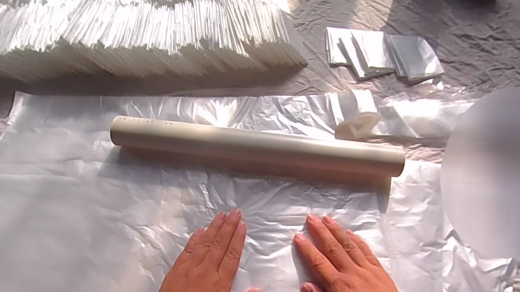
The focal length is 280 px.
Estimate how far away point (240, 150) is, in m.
0.344
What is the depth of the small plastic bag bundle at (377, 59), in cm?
46.6
